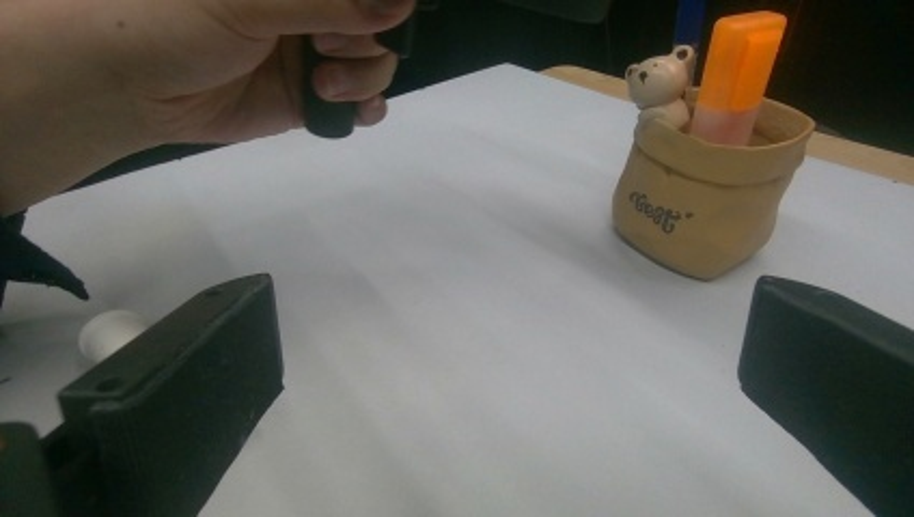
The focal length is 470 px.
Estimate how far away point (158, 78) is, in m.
0.163
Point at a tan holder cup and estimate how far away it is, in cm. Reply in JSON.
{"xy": [699, 188], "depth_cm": 22.1}
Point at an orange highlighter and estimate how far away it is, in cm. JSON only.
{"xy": [746, 35], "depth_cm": 18.4}
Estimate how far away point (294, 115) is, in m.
0.217
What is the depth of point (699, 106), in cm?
21.3
